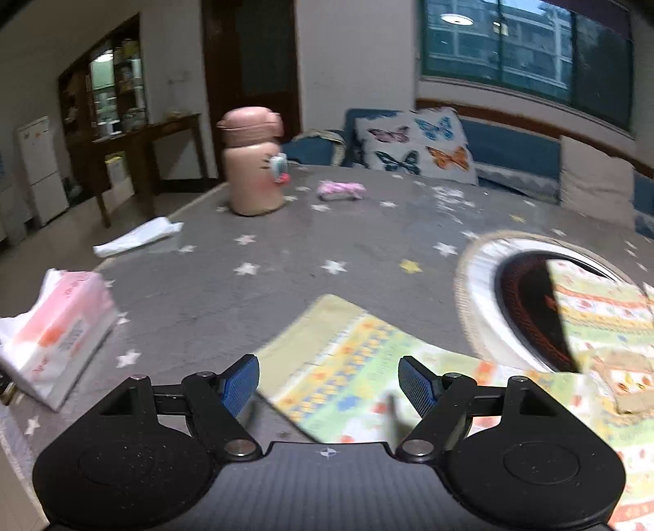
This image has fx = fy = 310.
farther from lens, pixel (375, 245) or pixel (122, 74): pixel (122, 74)
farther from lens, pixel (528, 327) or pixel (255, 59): pixel (255, 59)
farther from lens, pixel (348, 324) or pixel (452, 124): pixel (452, 124)
